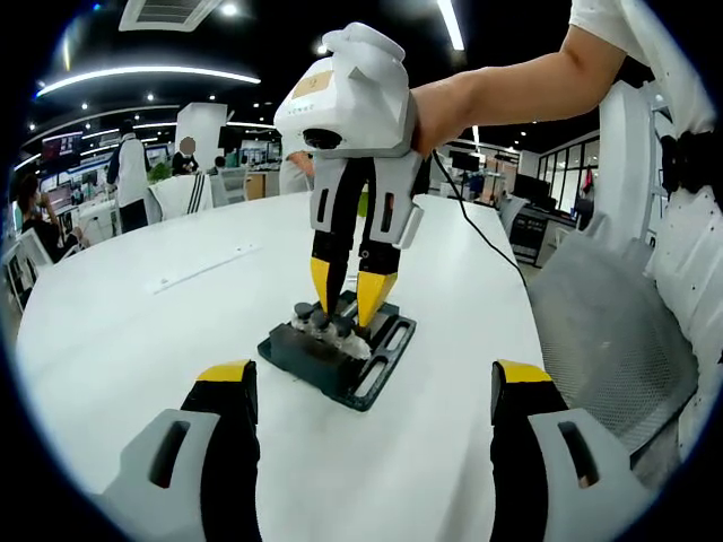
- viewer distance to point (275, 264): 18.2 inches
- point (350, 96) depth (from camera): 3.9 inches
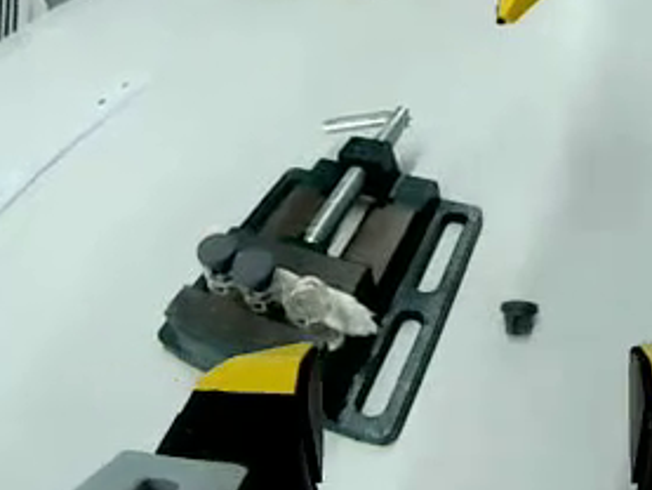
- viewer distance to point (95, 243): 13.6 inches
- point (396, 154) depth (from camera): 13.9 inches
